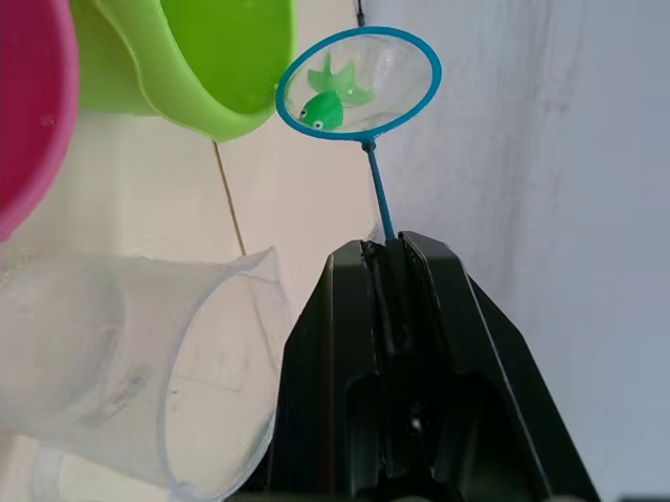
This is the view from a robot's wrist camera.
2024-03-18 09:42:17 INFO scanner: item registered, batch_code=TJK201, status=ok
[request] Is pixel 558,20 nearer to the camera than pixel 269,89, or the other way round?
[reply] Pixel 269,89
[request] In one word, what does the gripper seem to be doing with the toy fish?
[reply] Scooping
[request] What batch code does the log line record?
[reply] The log line records the batch code TJK201.
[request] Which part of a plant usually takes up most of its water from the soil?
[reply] The roots take up most of a plant's water from the soil.
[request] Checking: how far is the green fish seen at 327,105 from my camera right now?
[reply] 20.0 centimeters
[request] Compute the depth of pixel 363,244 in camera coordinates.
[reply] 8.5 centimeters
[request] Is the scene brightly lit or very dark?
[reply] Brightly lit
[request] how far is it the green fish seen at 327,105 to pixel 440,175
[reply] 50.6 centimeters
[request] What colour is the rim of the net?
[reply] Blue
